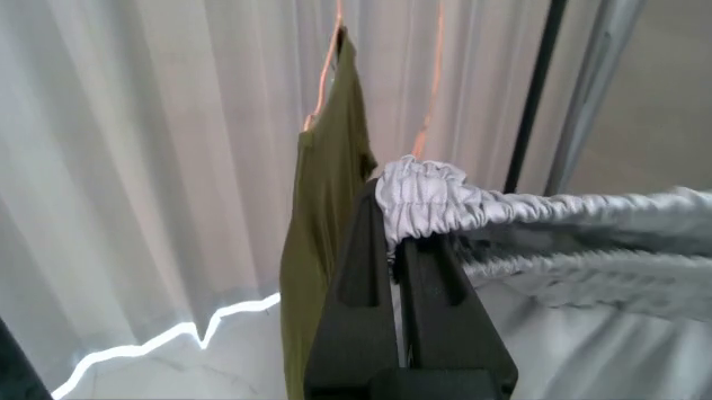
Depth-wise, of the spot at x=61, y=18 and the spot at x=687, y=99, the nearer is the spot at x=61, y=18.
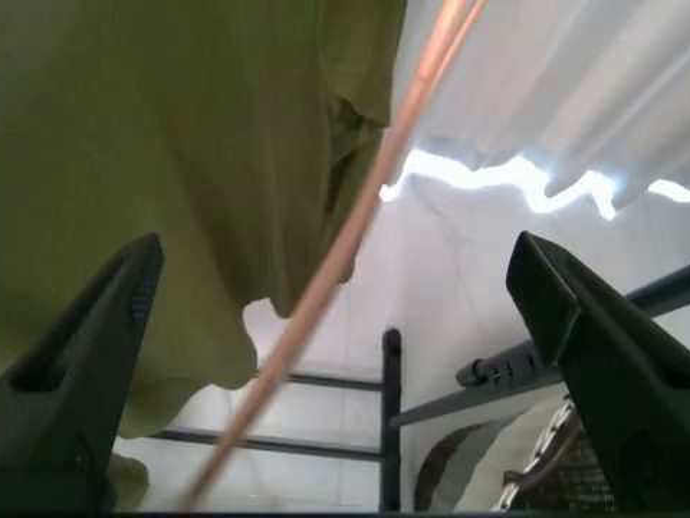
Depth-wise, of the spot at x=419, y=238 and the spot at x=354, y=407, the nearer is the spot at x=354, y=407.
